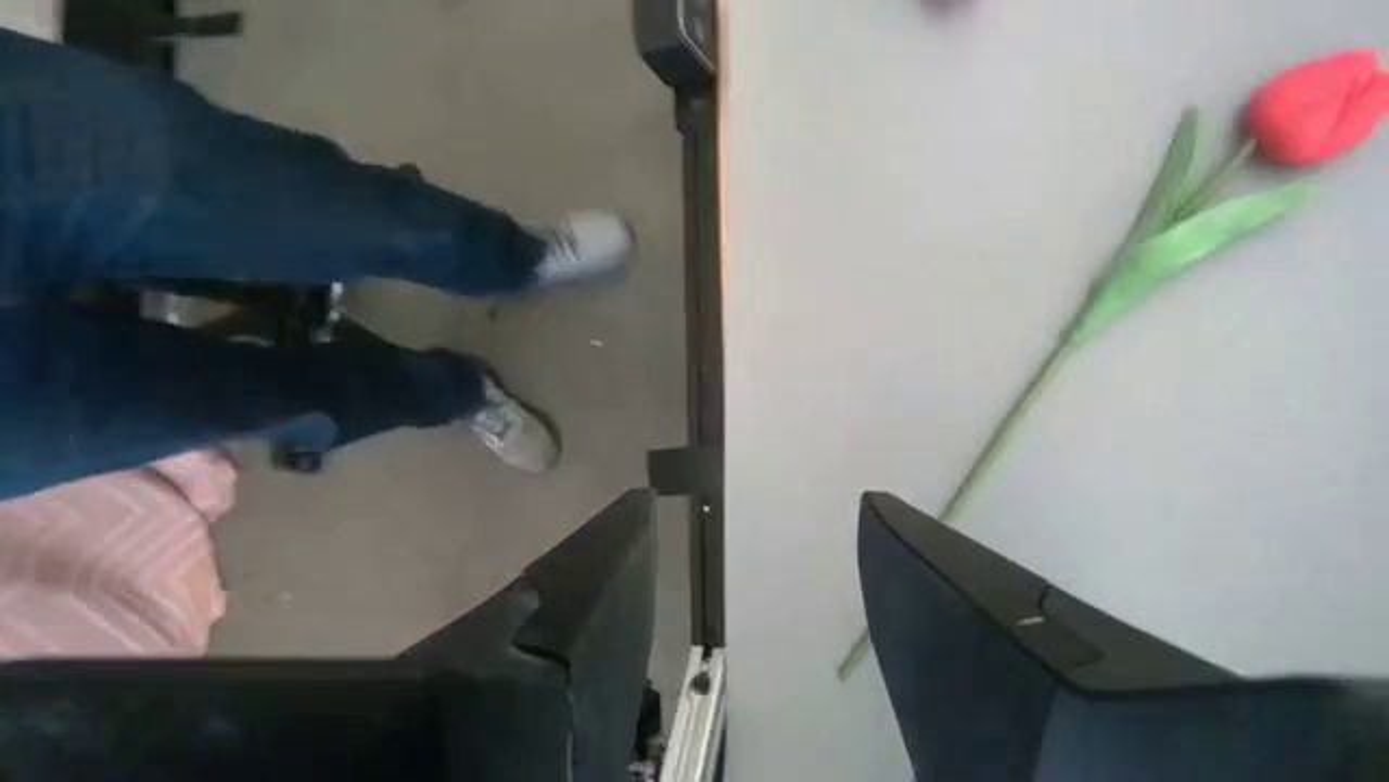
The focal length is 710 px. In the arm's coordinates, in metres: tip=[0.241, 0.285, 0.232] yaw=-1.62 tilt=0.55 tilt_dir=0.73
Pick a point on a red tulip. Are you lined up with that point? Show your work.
Red tulip: pixel (1318, 109)
Spot straight below the gripper: (922, 446)
Error right in the picture: about 0.141 m
Error up in the picture: about 0.126 m
Picture right, in the arm's axes = (cos(yaw), sin(yaw)) = (cos(-1.62), sin(-1.62)) = (-0.049, -0.999)
Picture up, in the arm's axes = (-sin(yaw), cos(yaw)) = (0.999, -0.049)
Move = error right * picture right + error up * picture up = 0.141 * (-0.049, -0.999) + 0.126 * (0.999, -0.049) = (0.119, -0.147) m
Target = tip + move = (0.241, 0.285) + (0.119, -0.147) = (0.360, 0.138) m
Distance to move = sqrt(0.119^2 + (-0.147)^2) = 0.189 m
Lined up (within 0.02 m)? 0.189 >= 0.02, so no
